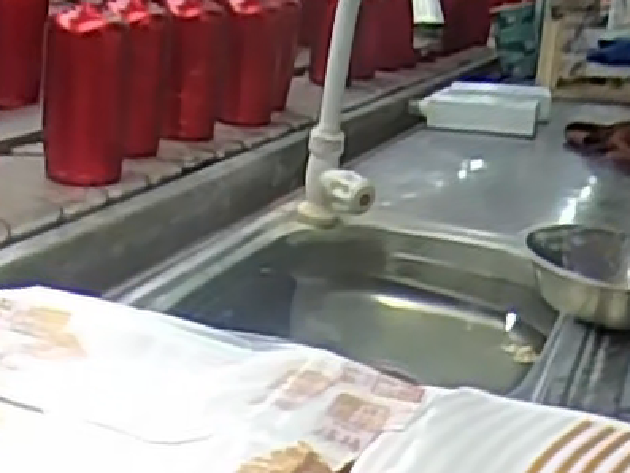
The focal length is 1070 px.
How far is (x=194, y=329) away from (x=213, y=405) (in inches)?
4.22

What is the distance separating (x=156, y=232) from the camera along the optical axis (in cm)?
101.9

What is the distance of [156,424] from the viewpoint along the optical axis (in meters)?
0.628

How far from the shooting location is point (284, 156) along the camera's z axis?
1251mm

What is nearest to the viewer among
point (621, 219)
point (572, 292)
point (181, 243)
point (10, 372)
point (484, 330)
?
point (10, 372)

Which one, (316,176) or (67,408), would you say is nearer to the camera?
(67,408)

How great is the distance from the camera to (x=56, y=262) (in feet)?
2.807

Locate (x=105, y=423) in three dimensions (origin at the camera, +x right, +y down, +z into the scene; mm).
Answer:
(-123, 109, 629)

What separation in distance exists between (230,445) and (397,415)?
110 millimetres

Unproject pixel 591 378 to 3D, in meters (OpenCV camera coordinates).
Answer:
(0.198, 0.102, 0.758)

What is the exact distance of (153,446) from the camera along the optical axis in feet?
1.973

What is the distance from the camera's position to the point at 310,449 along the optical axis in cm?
57.1

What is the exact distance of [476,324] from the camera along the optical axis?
97.9cm

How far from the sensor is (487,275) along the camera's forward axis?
107.8 cm

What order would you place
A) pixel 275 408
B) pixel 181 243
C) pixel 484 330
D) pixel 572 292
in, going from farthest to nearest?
pixel 181 243 → pixel 484 330 → pixel 572 292 → pixel 275 408

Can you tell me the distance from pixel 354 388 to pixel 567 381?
17.6 cm

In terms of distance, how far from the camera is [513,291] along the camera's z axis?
105.8cm

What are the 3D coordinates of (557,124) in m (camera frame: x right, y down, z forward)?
(0.412, -0.190, 1.798)

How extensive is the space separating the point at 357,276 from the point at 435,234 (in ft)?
0.315

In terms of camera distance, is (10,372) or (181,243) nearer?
(10,372)

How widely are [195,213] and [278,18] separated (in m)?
0.610

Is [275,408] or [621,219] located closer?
[275,408]

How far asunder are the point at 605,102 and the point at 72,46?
4.292 feet
